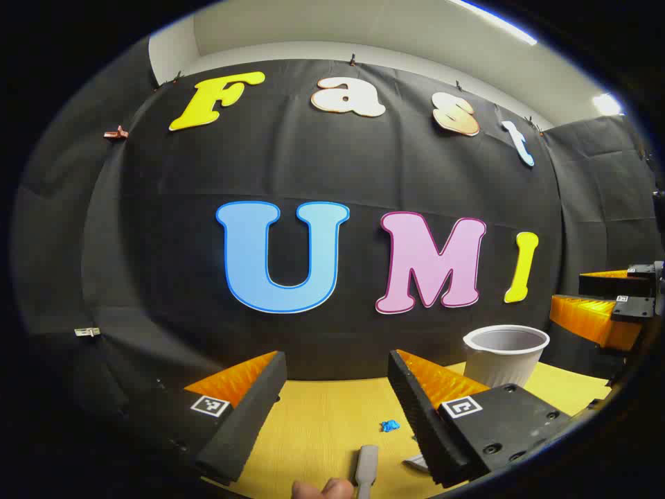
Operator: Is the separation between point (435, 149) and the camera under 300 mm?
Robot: no
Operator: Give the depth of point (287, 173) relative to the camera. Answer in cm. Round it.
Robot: Maybe 52 cm.
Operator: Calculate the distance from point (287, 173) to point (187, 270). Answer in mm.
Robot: Looks like 394 mm.
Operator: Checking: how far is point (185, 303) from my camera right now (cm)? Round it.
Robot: Point (185, 303) sits about 50 cm away.
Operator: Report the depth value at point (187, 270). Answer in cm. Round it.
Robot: Somewhere near 50 cm.
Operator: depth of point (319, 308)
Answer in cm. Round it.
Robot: About 53 cm from the camera.
